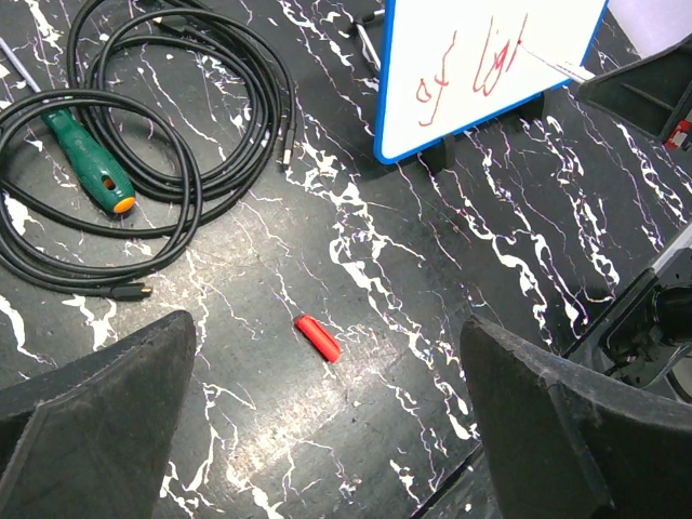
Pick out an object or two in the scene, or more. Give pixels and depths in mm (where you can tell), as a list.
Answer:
- red cap (317, 337): 358 mm
- green screwdriver (89, 162): 309 mm
- black cable coil (13, 234)

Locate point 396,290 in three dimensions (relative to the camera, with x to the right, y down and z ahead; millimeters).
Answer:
(43, 27, 405)

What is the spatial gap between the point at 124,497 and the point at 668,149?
0.711 meters

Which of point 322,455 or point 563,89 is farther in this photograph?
point 563,89

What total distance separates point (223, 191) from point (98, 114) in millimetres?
103

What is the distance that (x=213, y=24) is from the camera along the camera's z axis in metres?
0.384

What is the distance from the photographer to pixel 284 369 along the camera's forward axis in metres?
0.352

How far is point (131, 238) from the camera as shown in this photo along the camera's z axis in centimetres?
33.0

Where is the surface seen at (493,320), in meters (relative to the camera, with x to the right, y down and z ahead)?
(0.137, 0.057, 0.437)

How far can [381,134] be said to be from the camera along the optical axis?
37.7 centimetres

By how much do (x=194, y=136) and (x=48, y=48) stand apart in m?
0.121

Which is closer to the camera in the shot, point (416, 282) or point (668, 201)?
point (416, 282)

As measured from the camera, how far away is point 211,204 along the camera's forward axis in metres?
0.358

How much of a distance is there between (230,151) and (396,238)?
0.521 ft

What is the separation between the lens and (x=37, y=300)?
0.299 m

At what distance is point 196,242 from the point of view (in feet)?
1.142

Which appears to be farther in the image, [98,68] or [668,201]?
[668,201]

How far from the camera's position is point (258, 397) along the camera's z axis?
0.340 meters
